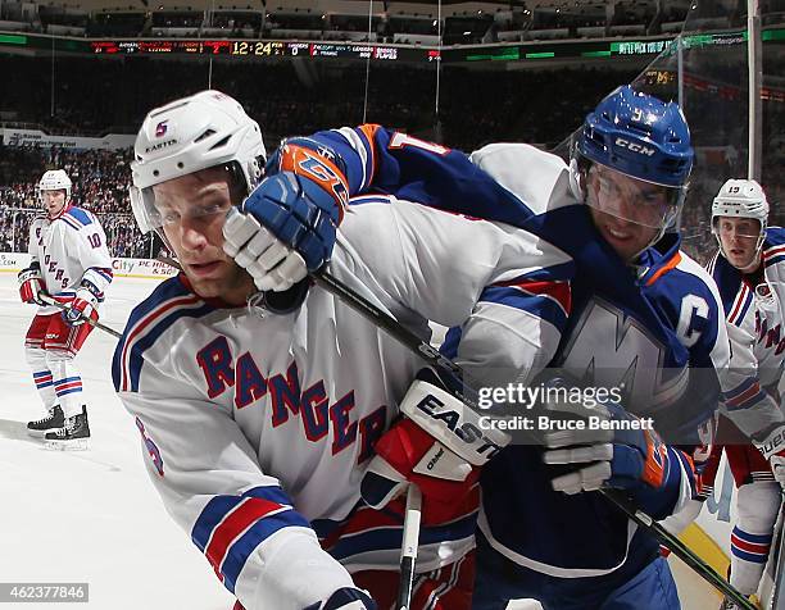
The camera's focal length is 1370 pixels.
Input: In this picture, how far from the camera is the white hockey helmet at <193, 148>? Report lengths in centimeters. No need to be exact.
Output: 265 cm
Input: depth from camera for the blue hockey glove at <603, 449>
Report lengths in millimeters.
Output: 2866 mm
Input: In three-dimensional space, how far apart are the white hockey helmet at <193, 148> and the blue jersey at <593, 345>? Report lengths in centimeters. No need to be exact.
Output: 96 cm
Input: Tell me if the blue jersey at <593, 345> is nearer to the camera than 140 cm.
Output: no
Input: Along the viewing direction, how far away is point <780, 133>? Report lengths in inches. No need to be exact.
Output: 157 in
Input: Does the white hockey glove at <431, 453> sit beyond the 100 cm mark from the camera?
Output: yes
